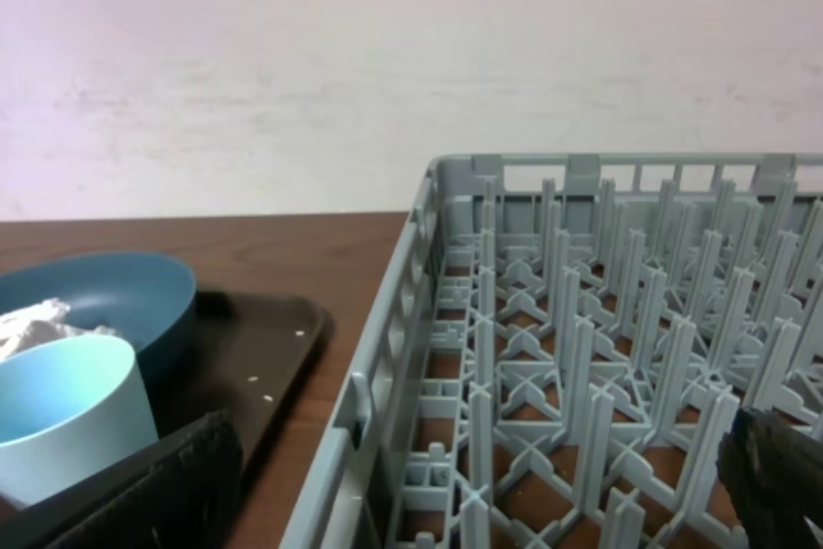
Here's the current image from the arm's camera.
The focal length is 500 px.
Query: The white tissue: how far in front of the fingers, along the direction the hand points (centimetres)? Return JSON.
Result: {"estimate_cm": 20.0}
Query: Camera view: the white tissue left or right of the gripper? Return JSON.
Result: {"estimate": "left"}
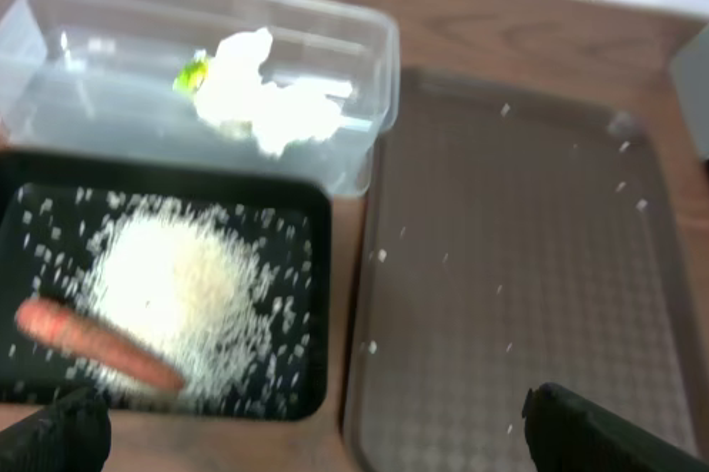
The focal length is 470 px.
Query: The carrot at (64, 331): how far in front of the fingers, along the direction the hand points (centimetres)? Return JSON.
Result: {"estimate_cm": 18.4}
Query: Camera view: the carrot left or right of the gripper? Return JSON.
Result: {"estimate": "left"}
